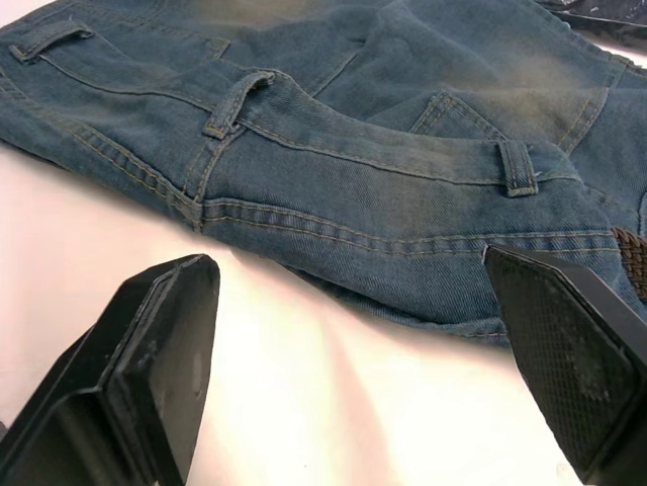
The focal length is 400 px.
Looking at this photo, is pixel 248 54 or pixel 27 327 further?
pixel 248 54

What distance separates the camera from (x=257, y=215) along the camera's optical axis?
0.195m

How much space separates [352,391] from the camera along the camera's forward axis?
0.534ft

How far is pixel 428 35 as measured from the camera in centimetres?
31.4

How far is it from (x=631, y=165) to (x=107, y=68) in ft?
1.152

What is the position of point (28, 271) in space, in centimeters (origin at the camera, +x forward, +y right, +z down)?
(18.6, -13.9, 1.6)

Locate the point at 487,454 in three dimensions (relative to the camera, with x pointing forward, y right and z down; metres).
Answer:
(0.148, 0.063, 0.081)

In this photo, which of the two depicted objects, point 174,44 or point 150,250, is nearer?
point 150,250

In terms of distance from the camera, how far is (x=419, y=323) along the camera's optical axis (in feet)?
0.585

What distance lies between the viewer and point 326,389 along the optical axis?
0.163 metres

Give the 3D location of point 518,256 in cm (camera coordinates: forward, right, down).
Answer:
(8.6, 4.3, 0.4)

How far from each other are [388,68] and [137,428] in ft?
0.923

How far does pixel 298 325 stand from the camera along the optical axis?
0.590 ft

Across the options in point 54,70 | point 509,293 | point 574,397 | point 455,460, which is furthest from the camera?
point 54,70

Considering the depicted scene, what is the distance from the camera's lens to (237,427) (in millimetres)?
151

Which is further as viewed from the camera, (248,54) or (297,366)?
(248,54)

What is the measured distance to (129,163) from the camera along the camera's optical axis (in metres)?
0.211

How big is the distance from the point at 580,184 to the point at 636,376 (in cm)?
17.5

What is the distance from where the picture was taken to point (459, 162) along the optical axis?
0.731ft

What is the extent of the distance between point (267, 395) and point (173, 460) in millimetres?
100

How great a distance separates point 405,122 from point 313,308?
136 mm

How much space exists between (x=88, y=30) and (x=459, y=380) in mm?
333

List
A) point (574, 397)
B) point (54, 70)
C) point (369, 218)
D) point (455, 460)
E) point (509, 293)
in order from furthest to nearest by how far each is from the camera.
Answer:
point (54, 70) → point (369, 218) → point (455, 460) → point (509, 293) → point (574, 397)
